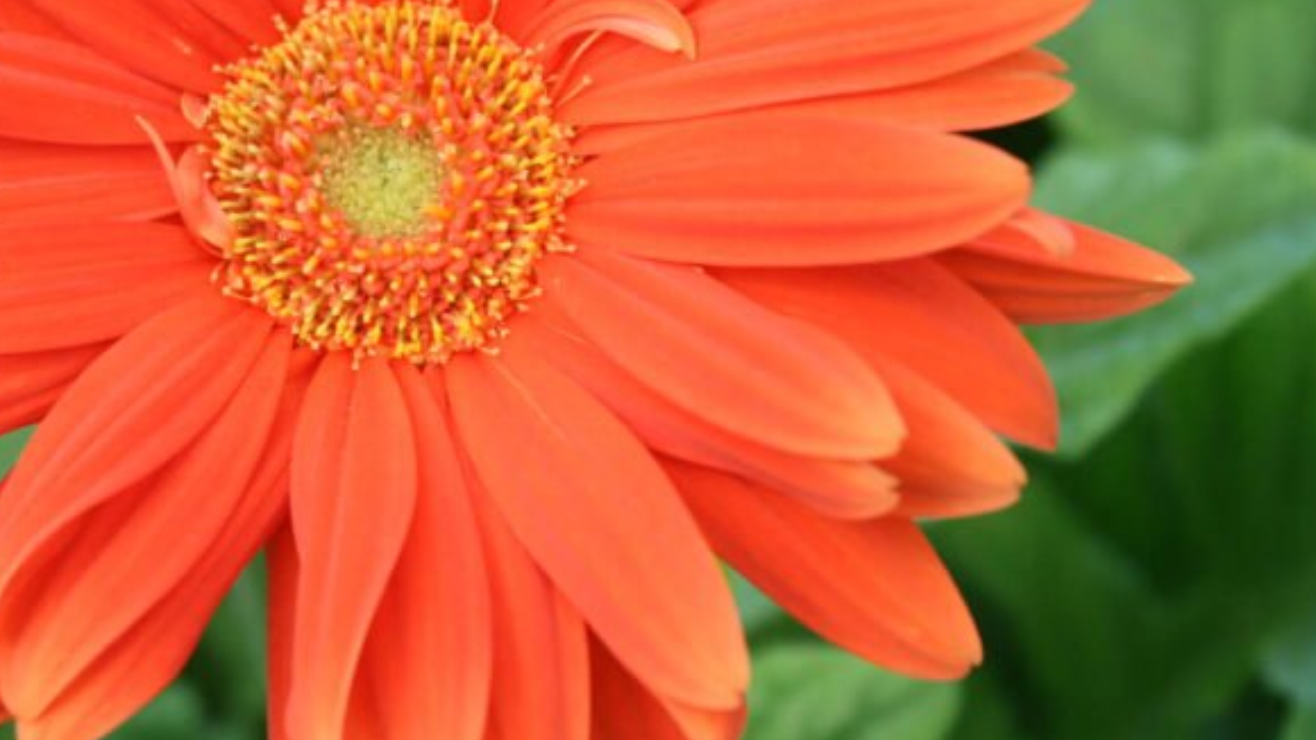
| the flower center disc distance from lens | 265 mm. |
| depth of pixel (402, 328) | 252 mm. |
| sensor-to-pixel (414, 727) distance | 221 mm. |
| depth to pixel (661, 200) | 242 mm. |
| measured depth of pixel (280, 71) | 259 mm. |
